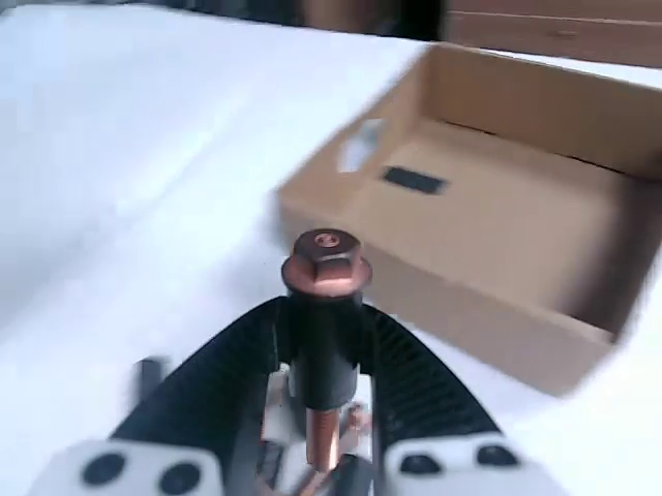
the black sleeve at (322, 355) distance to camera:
0.119 m
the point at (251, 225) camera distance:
0.343 m
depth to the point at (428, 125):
0.393 m
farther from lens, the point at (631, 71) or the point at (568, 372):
the point at (631, 71)
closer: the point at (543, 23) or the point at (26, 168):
the point at (26, 168)
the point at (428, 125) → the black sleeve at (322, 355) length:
0.314 m
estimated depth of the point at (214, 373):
0.098 m
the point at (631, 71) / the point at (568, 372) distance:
0.320 m
